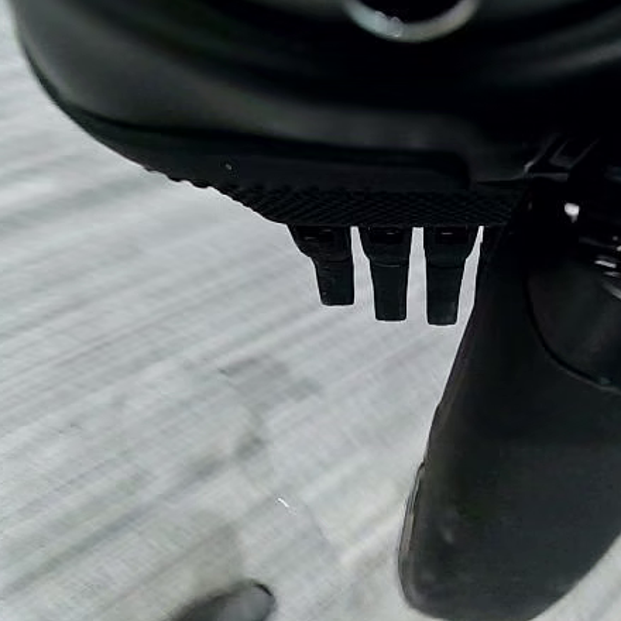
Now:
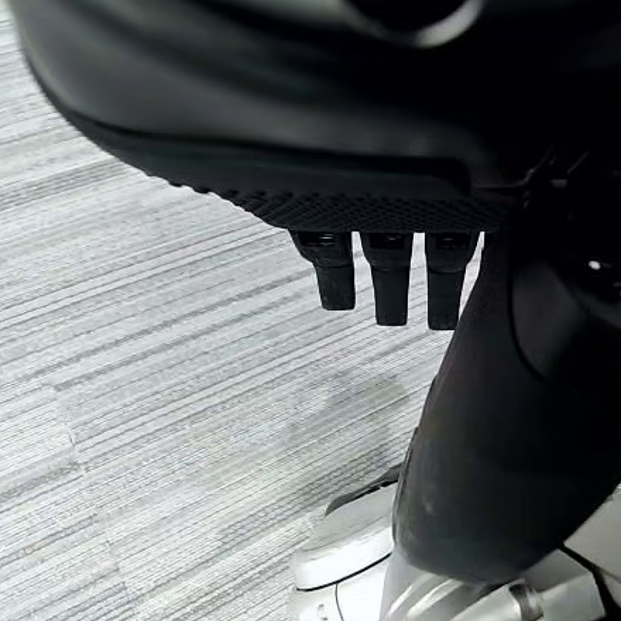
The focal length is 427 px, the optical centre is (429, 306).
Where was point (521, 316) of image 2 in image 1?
on the gripper
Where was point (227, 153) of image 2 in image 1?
on the gripper
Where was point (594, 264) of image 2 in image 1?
on the gripper
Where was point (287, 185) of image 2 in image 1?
on the gripper
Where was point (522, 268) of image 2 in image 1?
on the gripper
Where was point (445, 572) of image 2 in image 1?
on the gripper
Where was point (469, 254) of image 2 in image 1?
on the gripper
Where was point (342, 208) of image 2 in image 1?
on the gripper
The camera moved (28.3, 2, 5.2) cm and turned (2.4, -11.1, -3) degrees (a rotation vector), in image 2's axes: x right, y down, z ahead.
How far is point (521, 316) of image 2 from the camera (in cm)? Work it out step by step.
Same point in image 1: it moves with the camera, so can't triangulate
Depth by eye ≈ 6.5 cm
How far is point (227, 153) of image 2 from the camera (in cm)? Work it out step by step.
Same point in image 1: it moves with the camera, so can't triangulate
Depth by eye ≈ 6.0 cm
